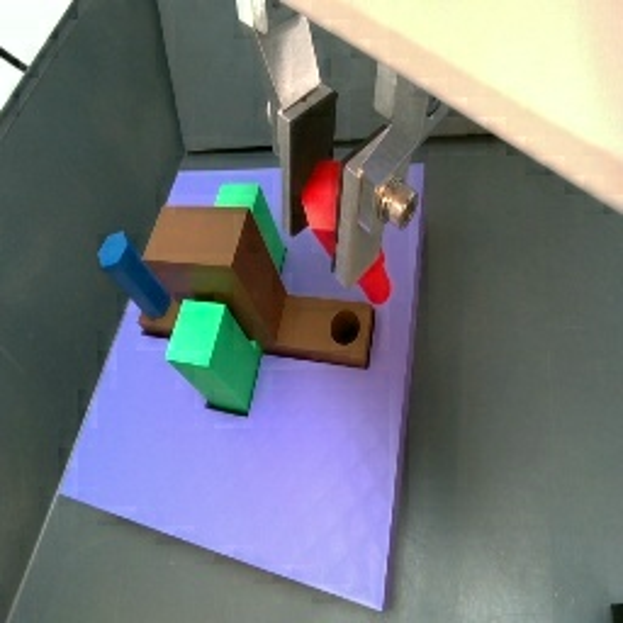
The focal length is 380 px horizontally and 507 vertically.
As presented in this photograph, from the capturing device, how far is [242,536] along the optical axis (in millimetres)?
225

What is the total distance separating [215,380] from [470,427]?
17.5 centimetres

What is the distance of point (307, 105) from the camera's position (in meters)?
0.128

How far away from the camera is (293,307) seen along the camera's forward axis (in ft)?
0.863

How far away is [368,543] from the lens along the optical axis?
205 millimetres

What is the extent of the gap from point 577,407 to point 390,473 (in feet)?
0.457

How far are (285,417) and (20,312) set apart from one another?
244 millimetres

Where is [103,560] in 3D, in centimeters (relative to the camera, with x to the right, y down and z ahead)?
(-15.9, 14.6, 29.8)

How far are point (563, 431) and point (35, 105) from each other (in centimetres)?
45.8

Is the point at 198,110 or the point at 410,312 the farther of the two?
the point at 198,110

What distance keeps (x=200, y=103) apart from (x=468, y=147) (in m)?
0.293

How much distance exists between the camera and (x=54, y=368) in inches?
13.39

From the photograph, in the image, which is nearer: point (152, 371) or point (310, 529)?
point (310, 529)

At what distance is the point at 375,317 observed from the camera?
25.5cm

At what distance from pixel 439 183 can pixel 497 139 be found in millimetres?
64

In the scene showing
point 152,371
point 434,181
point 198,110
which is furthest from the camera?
point 198,110

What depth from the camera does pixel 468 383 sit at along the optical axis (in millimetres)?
276

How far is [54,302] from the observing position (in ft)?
1.121

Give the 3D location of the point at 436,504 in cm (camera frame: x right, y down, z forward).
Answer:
(8.8, 9.5, 25.2)

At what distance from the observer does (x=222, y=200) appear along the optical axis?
257 mm

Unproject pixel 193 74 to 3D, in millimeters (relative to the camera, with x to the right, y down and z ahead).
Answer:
(-126, -206, 432)

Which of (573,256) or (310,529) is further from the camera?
(573,256)

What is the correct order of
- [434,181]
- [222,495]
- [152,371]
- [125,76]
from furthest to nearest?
[125,76] > [434,181] > [152,371] > [222,495]
